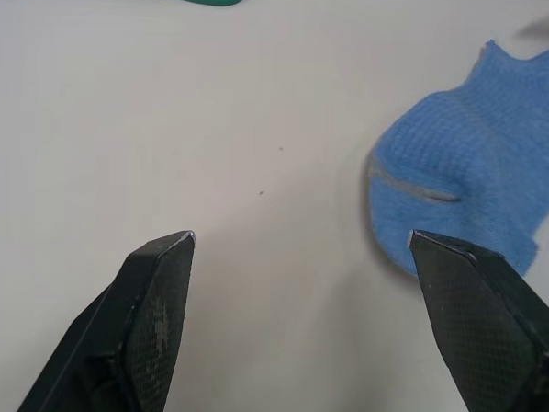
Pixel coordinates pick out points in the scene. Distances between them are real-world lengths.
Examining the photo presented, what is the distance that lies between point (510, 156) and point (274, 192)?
12.9 centimetres

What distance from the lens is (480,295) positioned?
7.0 centimetres

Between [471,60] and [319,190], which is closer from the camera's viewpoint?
[319,190]

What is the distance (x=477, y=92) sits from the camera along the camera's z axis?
219 mm

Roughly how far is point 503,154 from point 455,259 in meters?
0.139

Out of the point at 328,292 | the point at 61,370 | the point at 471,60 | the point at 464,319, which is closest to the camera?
the point at 61,370

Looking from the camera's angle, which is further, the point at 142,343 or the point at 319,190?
the point at 319,190

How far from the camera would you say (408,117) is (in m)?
0.172

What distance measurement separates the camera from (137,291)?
2.55 inches

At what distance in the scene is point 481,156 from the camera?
0.163m

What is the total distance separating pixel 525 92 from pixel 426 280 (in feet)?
0.654

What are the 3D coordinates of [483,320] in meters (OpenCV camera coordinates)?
(0.039, 0.022, 0.069)

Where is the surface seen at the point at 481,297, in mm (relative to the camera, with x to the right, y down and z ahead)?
(39, 17, 69)

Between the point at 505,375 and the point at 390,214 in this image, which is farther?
the point at 390,214

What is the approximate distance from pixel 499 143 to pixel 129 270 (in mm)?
195

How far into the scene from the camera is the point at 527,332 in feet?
0.194

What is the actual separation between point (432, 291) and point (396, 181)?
8.1 centimetres

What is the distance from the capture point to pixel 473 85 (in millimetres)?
224

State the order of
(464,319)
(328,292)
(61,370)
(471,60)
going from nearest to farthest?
(61,370)
(464,319)
(328,292)
(471,60)

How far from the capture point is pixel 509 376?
62 millimetres

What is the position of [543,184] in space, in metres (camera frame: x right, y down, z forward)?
(0.135, -0.011, 0.184)

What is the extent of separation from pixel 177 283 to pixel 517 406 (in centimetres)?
6.8

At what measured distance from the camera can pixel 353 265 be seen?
146mm
